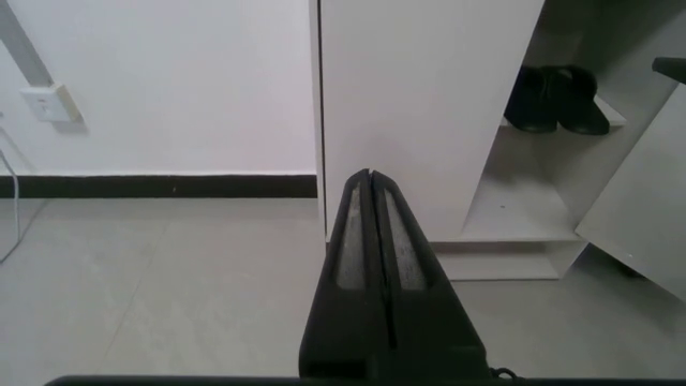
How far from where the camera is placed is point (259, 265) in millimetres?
795

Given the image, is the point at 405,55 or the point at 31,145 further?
the point at 31,145

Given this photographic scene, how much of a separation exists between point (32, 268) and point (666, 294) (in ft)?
4.689

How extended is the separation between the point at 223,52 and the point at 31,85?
16.38 inches

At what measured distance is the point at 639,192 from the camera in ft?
1.866

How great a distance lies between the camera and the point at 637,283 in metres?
0.793

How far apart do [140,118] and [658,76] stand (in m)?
0.983

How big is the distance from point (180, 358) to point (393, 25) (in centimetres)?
67.3

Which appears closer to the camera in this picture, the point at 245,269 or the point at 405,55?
the point at 405,55

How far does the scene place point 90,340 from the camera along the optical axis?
67.2 cm

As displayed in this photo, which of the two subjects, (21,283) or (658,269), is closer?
(658,269)

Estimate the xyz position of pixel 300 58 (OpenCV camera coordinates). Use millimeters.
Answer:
(-82, -292, 718)

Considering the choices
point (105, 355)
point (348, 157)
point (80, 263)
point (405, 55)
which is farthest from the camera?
point (80, 263)

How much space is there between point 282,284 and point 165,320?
243 millimetres

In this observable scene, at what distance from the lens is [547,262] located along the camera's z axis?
31.77 inches

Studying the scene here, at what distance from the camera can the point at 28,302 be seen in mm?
723

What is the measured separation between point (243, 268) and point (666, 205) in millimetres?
793

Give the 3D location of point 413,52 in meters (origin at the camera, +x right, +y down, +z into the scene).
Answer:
(0.093, -0.187, 0.439)

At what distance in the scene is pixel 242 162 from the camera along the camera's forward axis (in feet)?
2.879

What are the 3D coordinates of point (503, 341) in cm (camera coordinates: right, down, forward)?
(33.0, 28.8, 69.5)

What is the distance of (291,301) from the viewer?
73.8 cm

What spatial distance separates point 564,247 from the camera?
75.9cm

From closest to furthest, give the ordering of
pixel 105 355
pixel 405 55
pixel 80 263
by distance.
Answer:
pixel 405 55
pixel 105 355
pixel 80 263
